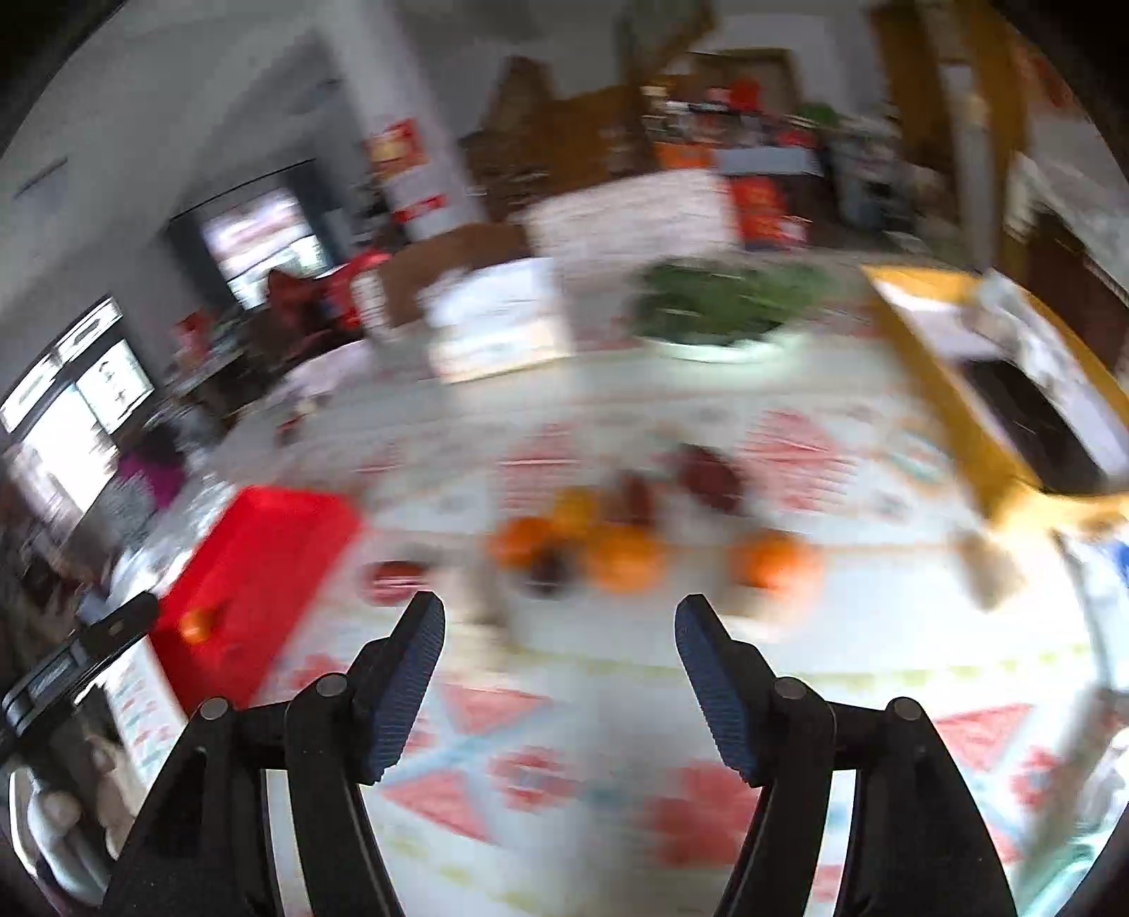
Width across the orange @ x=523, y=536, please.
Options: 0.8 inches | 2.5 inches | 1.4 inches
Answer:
1.4 inches
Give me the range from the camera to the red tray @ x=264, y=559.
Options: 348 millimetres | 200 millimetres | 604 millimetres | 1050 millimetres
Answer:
348 millimetres
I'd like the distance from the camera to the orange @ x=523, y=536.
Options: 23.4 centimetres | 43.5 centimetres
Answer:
23.4 centimetres
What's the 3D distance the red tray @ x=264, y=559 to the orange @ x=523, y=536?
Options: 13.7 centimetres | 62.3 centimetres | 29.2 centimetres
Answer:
29.2 centimetres
